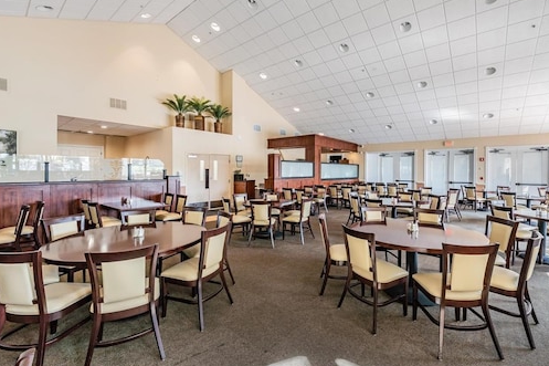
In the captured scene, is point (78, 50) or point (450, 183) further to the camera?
point (450, 183)

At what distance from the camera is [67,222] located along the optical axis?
11.9 ft

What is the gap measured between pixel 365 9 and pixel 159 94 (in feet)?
23.0

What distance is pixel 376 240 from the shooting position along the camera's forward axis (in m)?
2.85

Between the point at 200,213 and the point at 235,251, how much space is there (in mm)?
1273

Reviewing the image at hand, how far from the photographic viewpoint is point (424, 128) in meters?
11.3

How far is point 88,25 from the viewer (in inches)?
335

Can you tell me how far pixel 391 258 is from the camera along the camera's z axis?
4825mm

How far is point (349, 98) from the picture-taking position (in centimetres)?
1049

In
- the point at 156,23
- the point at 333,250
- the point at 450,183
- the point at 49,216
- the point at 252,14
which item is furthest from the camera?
the point at 450,183

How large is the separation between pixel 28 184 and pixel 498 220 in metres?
7.65

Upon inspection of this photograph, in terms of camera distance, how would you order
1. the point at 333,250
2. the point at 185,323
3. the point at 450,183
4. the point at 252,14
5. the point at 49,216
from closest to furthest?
the point at 185,323, the point at 333,250, the point at 49,216, the point at 252,14, the point at 450,183

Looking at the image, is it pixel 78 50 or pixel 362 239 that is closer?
pixel 362 239

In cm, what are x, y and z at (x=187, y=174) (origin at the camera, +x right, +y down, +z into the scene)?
(-295, -32, 1024)

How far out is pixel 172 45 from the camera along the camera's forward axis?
33.8 feet

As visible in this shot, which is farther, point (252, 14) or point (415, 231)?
point (252, 14)

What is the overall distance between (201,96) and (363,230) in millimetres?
9412

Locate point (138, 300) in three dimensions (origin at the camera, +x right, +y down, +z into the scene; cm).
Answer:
(-104, 91, 236)

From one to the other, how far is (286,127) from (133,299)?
470 inches

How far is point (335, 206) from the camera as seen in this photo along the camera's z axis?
38.3ft

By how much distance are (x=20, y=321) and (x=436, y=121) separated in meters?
12.0

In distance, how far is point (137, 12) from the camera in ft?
27.1

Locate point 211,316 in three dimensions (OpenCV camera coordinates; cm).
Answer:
(-61, 134, 300)
